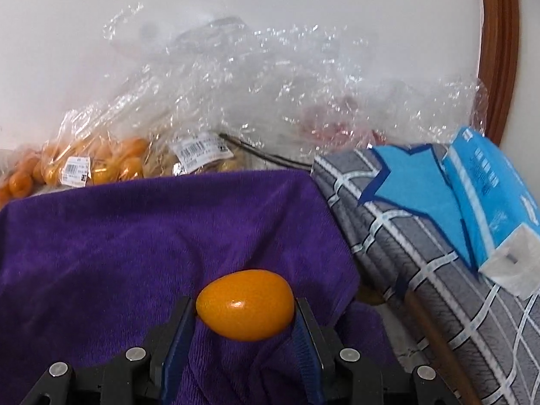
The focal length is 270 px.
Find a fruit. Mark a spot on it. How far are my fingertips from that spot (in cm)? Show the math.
Where the fingertips would meet: at (244, 309), depth: about 12.9 cm
Fruit: at (248, 306), depth: about 9.8 cm
Ahead = object depth - fingertip depth = 9.8 - 12.9 = -3.1 cm
Right of the fingertips: about 0.1 cm
Down from the fingertips: about -1.0 cm
Total distance = sqrt(ahead^2 + right^2 + down^2) = sqrt((-3.1)^2 + 0.1^2 + (-1.0)^2) = 3.3 cm
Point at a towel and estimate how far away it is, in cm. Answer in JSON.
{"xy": [90, 267], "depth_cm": 18.6}
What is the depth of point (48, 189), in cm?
29.3
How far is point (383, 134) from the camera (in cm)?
25.8
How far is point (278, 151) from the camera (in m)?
0.247
